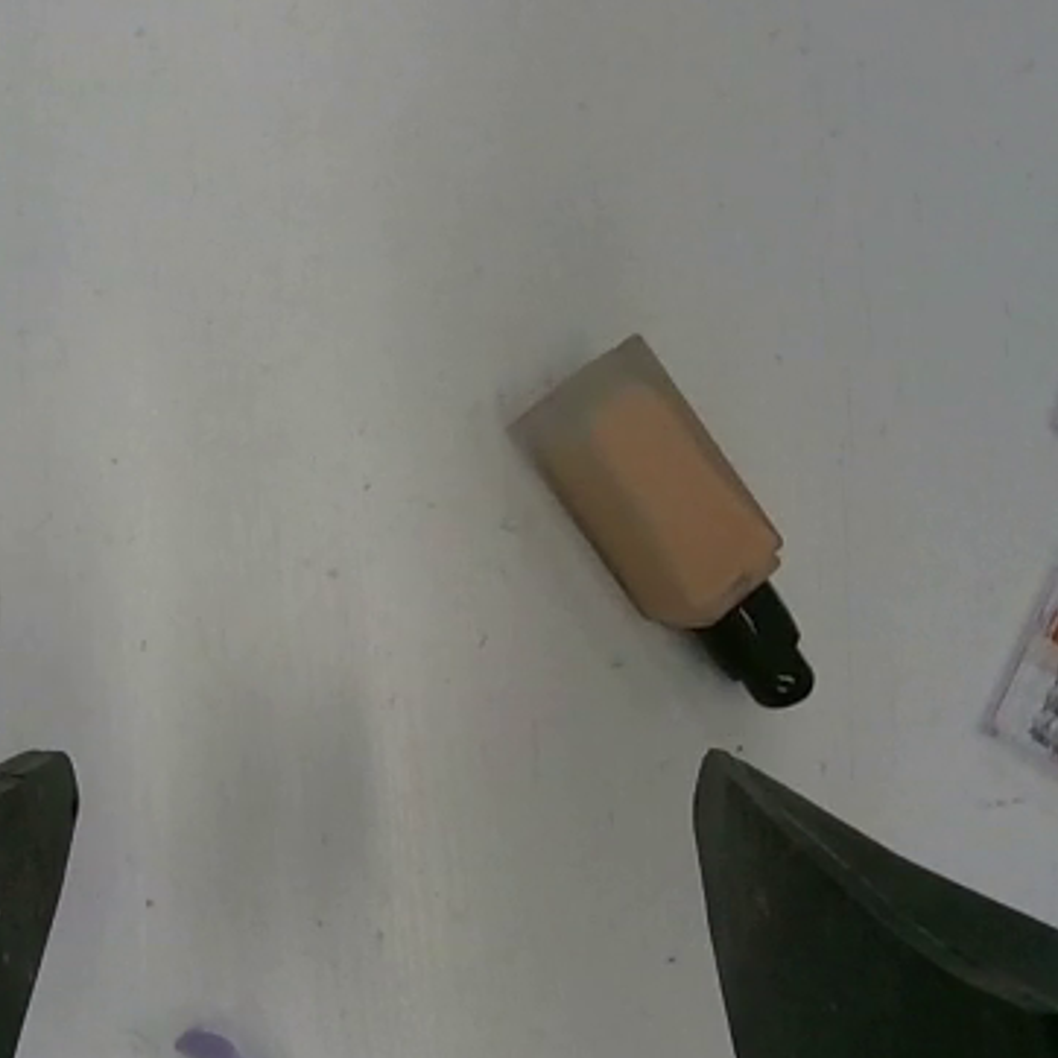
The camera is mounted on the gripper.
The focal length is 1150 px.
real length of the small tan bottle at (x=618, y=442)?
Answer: 3.9 in
